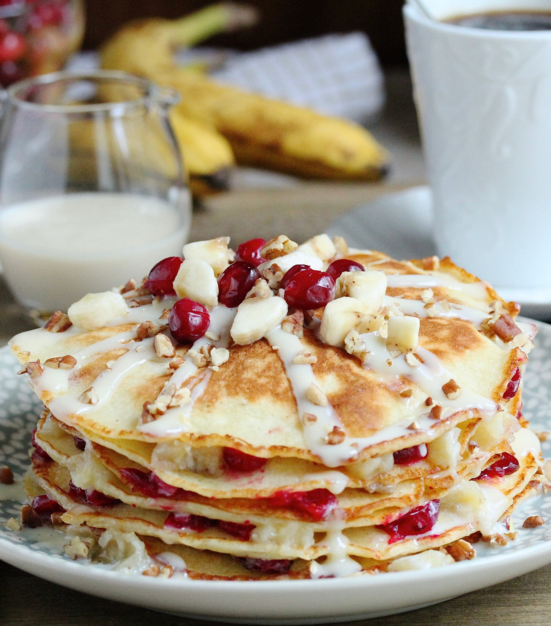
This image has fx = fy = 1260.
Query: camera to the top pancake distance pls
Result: Its depth is about 35.9 cm.
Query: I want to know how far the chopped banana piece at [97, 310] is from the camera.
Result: That's 39.1 cm.
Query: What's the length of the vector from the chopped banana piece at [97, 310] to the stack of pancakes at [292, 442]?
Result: 8.6 cm
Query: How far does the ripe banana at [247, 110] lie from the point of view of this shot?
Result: 86.9 cm or so.
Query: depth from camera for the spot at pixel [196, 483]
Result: Estimated at 34.5 cm.
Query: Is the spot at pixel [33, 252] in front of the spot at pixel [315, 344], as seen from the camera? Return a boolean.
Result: False
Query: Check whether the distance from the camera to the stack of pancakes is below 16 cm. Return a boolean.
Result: False
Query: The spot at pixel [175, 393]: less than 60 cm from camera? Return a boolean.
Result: True
